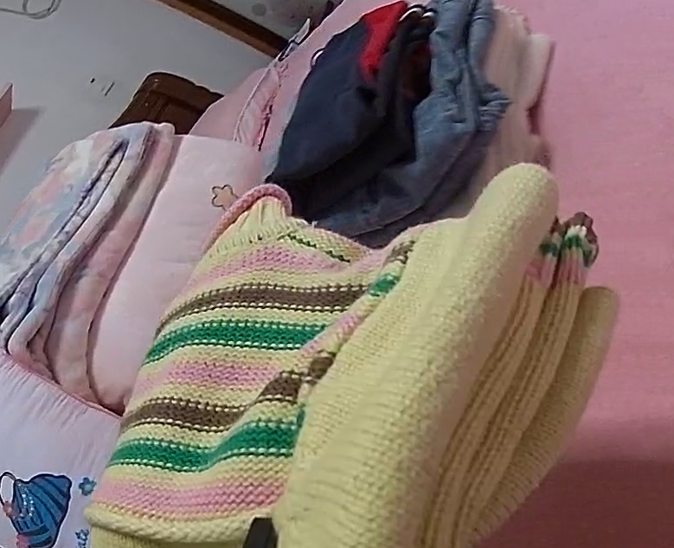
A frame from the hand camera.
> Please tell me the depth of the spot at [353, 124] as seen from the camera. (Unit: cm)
36.3 centimetres
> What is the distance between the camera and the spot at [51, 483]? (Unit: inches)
24.9 inches
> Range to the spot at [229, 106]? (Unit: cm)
159.5 centimetres
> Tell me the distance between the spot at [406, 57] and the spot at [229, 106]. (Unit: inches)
51.8 inches
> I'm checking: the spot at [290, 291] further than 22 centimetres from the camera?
No
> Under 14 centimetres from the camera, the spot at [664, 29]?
No
